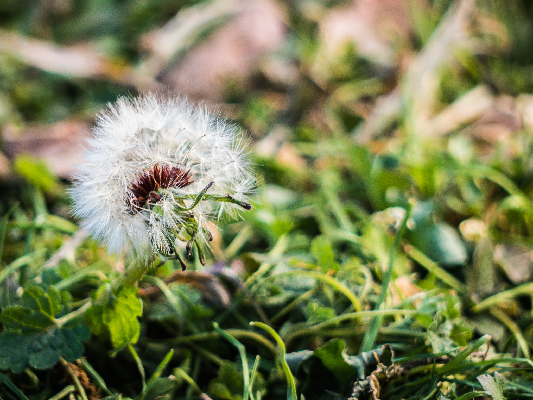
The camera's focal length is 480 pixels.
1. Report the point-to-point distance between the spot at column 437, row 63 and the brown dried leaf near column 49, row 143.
15.9 cm
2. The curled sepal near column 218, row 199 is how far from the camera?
9.5 cm
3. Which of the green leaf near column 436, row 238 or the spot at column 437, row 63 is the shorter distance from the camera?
the green leaf near column 436, row 238
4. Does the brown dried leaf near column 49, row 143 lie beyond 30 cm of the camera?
no
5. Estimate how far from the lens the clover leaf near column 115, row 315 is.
10.3 cm
